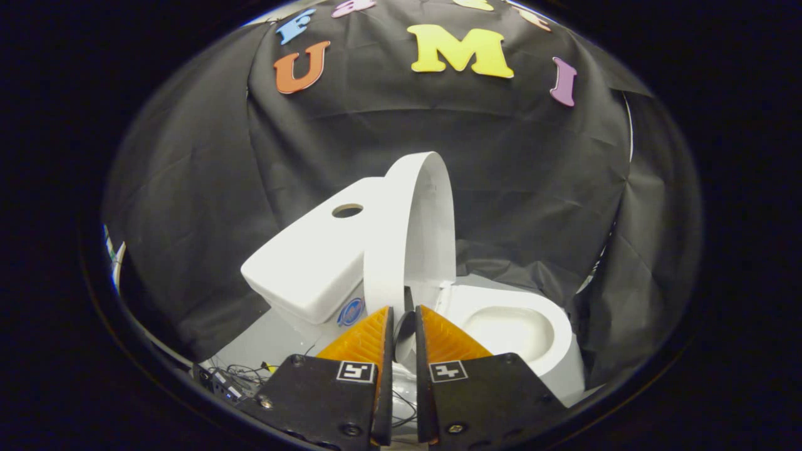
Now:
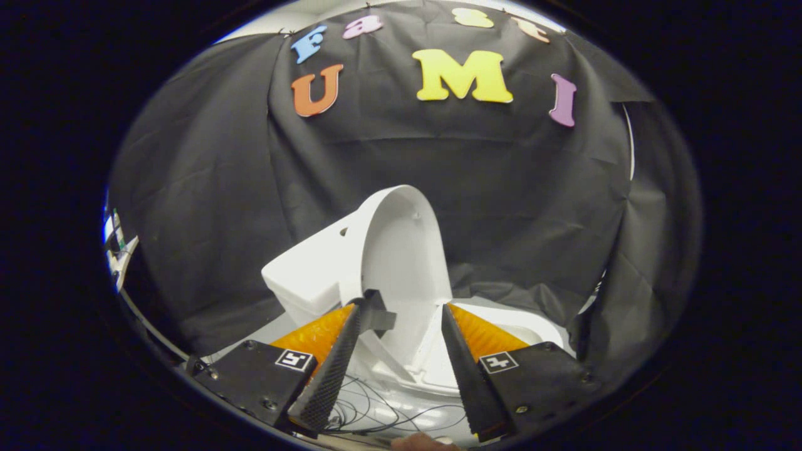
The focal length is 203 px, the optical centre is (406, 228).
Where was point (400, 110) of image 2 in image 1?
[391, 82]
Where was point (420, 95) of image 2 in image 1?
[414, 67]
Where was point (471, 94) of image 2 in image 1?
[470, 67]
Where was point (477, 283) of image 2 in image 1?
[473, 260]
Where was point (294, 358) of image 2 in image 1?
on the gripper
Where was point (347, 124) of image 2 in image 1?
[333, 98]
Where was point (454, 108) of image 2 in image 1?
[451, 80]
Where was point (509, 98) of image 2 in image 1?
[509, 73]
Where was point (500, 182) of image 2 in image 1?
[498, 156]
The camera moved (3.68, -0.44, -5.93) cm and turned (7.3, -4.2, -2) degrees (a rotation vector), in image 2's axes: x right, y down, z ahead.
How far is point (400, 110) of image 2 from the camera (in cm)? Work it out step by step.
Match in image 1: (391, 82)
Lens distortion: too large to triangulate
Estimated depth ≈ 72.8 cm
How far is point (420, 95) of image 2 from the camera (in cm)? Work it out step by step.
Match in image 1: (414, 67)
Lens distortion: too large to triangulate
Estimated depth ≈ 65.3 cm
